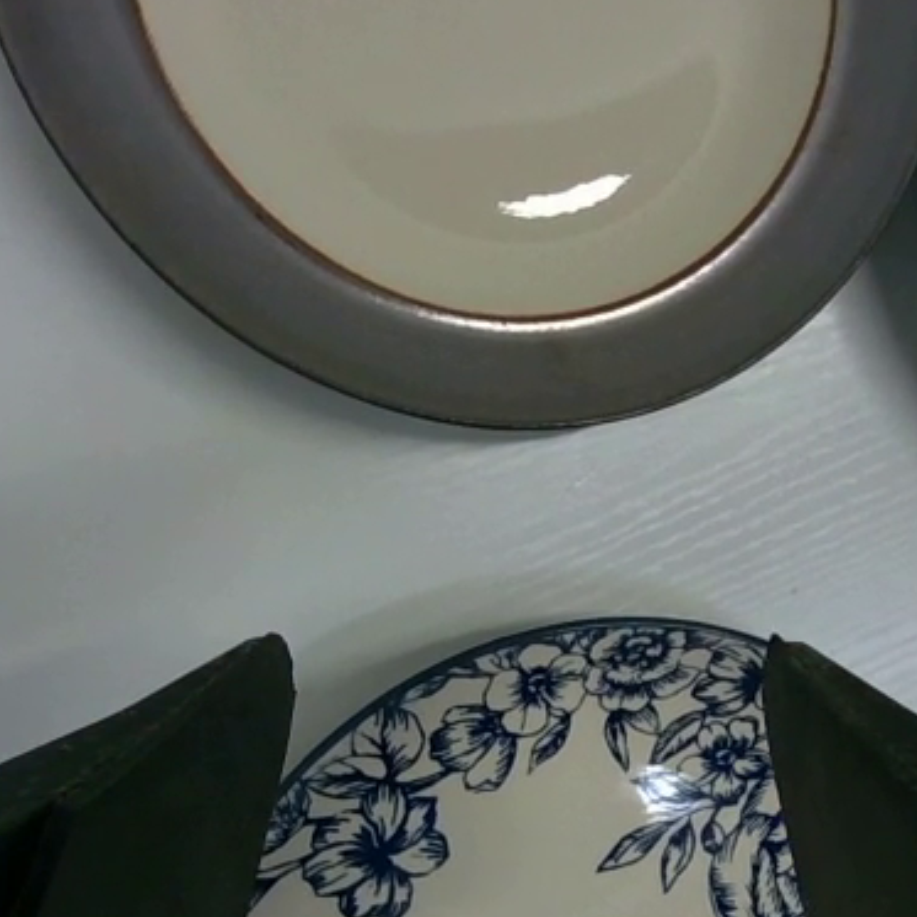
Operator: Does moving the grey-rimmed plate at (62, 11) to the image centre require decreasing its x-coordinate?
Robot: no
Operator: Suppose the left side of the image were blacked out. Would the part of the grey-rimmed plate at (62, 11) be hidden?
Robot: yes
